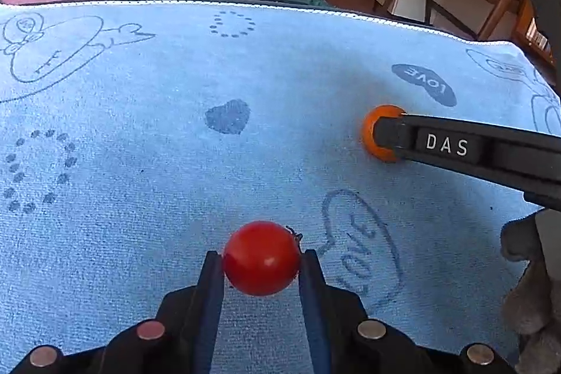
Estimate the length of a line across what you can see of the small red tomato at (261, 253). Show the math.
True span: about 2.6 cm
Edges: (261, 221), (261, 296)
Span in the image = 296 - 221 = 75 px
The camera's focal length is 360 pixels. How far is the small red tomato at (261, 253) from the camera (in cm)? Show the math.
Distance from the camera = focal length * true span / span in the image = 360 * 2.6 / 75 = 12.5 cm
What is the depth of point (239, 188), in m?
0.207
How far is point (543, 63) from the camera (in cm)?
136.1
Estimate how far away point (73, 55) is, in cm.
27.4
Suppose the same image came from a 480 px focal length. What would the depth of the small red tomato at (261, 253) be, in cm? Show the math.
Distance from the camera = focal length * true span / span in the image = 480 * 2.6 / 75 = 16.6 cm
